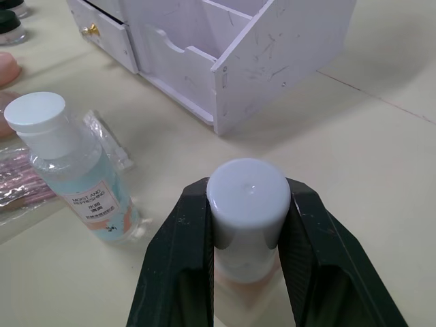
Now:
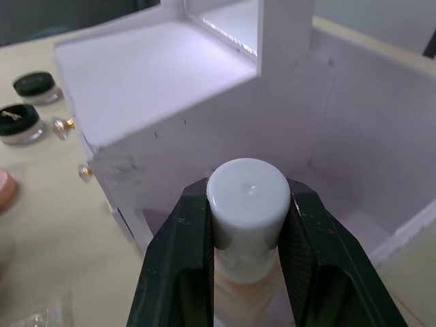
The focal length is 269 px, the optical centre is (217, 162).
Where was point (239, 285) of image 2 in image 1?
on the gripper
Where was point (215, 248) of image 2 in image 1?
on the gripper
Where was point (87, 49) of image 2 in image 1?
out of view
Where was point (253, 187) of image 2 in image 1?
moved
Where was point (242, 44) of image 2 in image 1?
out of view
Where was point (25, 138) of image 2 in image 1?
[12, 40]
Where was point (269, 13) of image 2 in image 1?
out of view
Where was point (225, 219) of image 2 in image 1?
moved
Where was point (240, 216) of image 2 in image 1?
moved
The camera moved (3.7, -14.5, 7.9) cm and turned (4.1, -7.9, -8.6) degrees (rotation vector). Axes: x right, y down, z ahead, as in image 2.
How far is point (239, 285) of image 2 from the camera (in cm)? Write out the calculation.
Same point in image 1: it moves with the camera, so can't triangulate
Depth by eye ≈ 10.4 cm
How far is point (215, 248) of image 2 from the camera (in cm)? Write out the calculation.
Same point in image 1: it moves with the camera, so can't triangulate
Depth by eye ≈ 8.6 cm
